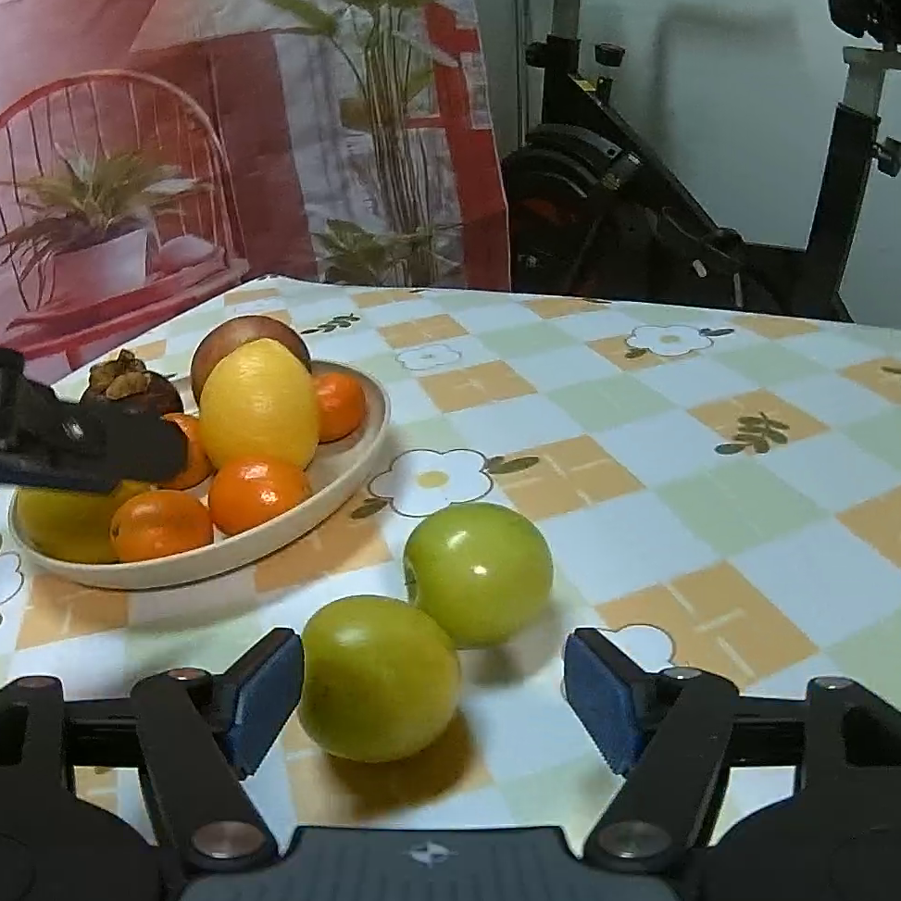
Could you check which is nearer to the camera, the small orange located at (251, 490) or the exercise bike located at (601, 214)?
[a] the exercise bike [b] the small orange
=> [b]
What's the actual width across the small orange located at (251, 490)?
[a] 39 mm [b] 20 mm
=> [a]
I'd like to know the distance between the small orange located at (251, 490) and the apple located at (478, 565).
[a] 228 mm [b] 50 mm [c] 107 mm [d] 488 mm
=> [c]
